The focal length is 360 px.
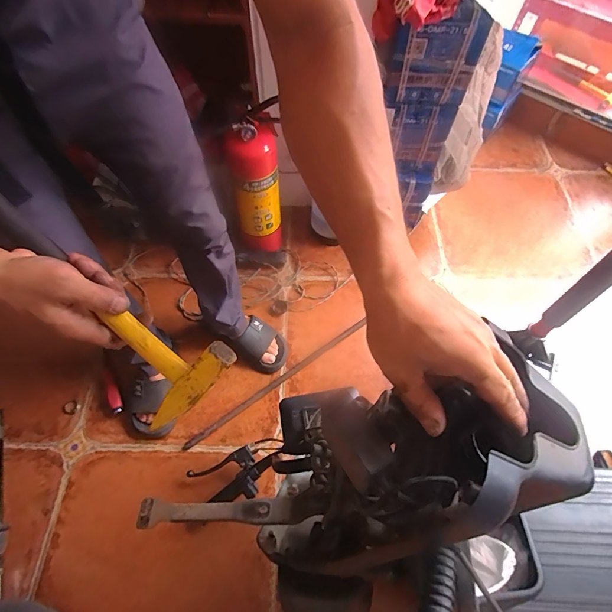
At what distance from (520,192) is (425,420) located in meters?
1.33

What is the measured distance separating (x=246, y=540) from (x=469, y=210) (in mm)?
1219

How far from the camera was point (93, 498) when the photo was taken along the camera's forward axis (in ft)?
2.65

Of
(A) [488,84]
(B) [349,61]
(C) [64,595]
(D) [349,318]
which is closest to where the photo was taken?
(B) [349,61]

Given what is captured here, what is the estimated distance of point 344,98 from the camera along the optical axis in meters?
0.26

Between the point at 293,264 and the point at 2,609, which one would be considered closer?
the point at 2,609

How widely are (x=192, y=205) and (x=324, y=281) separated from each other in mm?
576

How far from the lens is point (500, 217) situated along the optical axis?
1244mm

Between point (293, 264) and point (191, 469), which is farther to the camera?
point (293, 264)

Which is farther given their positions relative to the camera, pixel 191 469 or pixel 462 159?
pixel 462 159

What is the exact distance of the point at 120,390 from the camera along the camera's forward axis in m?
0.89

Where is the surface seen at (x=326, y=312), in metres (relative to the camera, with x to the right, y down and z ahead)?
(0.060, 0.020, 1.065)

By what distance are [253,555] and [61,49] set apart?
0.92m

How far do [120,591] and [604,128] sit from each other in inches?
76.42

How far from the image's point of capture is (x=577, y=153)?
4.393ft

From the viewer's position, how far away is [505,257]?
115.7 cm

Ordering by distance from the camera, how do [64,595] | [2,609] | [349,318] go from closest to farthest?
[2,609]
[64,595]
[349,318]

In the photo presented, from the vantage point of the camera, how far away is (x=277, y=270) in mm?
1086

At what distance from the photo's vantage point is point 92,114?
17.85 inches

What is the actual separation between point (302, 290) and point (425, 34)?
2.204ft

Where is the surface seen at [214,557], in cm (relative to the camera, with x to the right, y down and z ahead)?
(-19.8, 54.2, 77.8)

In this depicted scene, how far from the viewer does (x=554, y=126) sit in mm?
1369

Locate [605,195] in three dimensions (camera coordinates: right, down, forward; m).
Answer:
(1.055, -0.391, 1.272)
